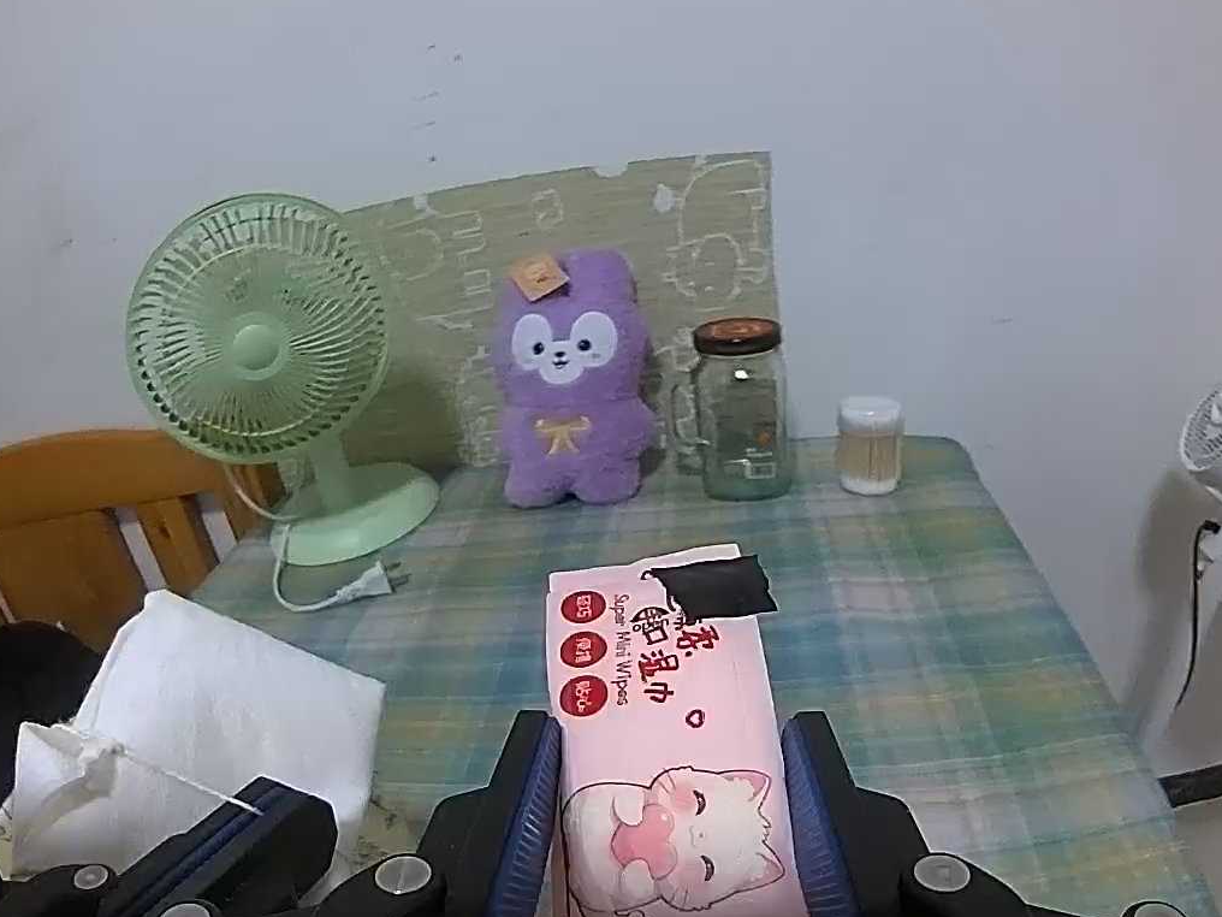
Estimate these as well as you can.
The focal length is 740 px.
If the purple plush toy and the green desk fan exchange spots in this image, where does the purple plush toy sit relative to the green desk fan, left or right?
Left
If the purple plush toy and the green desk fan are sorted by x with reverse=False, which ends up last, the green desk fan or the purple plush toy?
The purple plush toy
